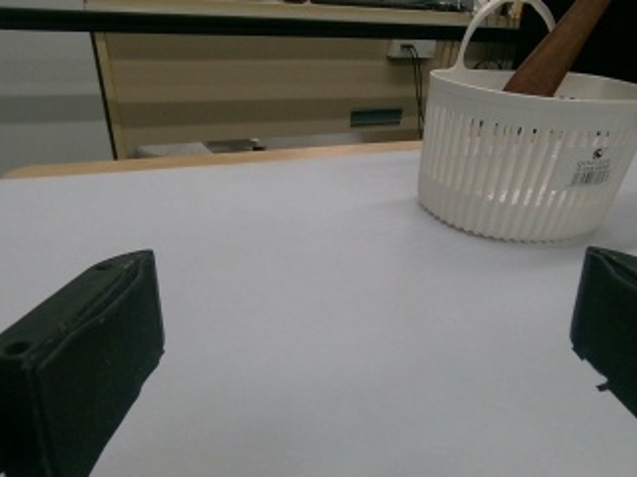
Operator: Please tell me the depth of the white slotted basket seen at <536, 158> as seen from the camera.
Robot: About 10.7 in
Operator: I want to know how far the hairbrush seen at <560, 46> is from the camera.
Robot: About 12.4 in
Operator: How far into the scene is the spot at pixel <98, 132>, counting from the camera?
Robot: About 49.9 in
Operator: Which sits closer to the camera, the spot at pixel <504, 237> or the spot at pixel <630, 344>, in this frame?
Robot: The spot at pixel <630, 344>
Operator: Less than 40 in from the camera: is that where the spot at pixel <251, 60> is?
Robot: No
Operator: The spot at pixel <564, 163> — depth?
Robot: About 10.7 in
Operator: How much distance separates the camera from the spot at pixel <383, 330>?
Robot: About 8.6 in
